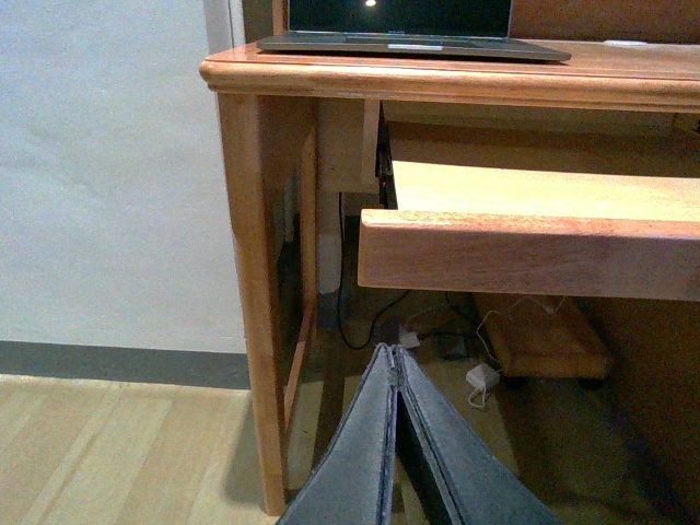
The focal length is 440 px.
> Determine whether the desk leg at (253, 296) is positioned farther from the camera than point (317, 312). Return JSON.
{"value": false}
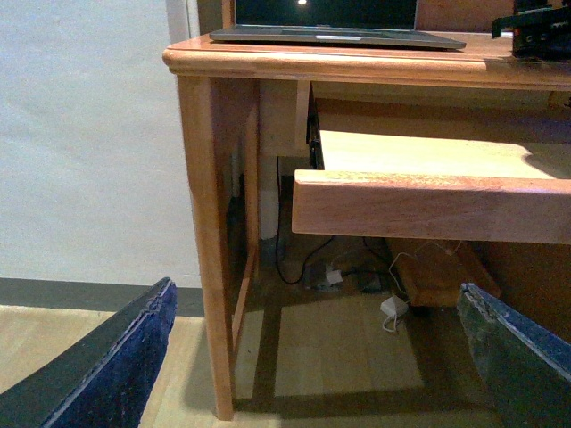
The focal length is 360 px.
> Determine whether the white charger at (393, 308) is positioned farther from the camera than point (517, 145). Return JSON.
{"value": true}
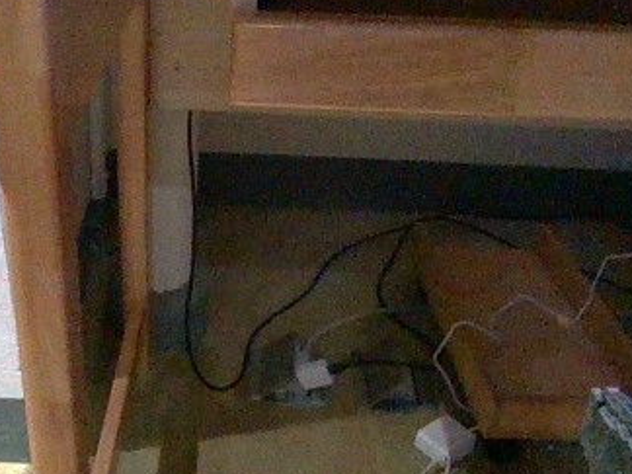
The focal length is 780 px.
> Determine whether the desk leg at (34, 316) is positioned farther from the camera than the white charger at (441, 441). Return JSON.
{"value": false}
